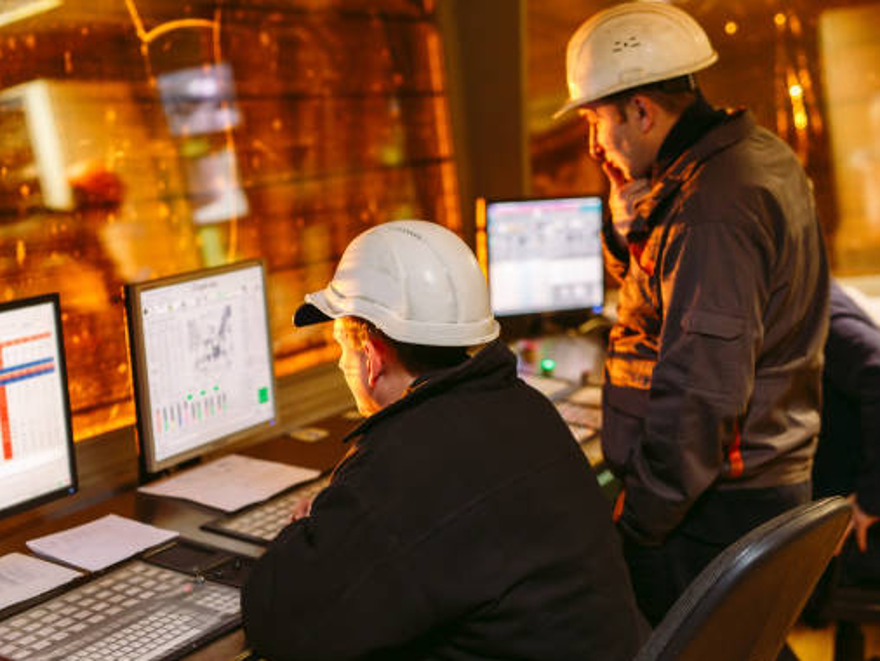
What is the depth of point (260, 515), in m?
2.23
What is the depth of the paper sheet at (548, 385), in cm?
316.2
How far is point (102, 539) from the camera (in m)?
2.11
